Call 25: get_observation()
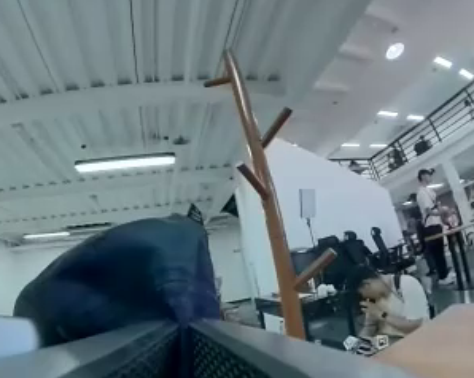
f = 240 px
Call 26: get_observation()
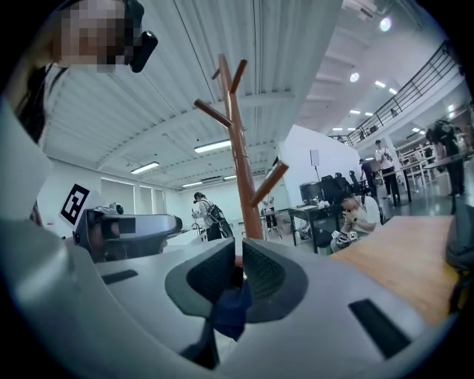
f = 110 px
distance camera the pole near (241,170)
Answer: roughly 0.21 m
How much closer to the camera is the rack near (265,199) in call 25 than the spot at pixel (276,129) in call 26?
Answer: 2.41 m
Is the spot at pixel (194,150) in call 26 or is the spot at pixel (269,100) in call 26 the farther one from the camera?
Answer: the spot at pixel (194,150) in call 26
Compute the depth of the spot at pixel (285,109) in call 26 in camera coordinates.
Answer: roughly 2.01 m
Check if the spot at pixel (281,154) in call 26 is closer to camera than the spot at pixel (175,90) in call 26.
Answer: no
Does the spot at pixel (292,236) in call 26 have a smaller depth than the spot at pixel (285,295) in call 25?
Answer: no
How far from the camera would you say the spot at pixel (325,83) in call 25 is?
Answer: roughly 6.58 m
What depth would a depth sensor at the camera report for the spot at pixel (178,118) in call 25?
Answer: roughly 2.53 m
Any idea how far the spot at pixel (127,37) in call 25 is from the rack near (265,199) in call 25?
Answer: roughly 1.86 m
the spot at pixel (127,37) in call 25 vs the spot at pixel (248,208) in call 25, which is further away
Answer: the spot at pixel (248,208) in call 25
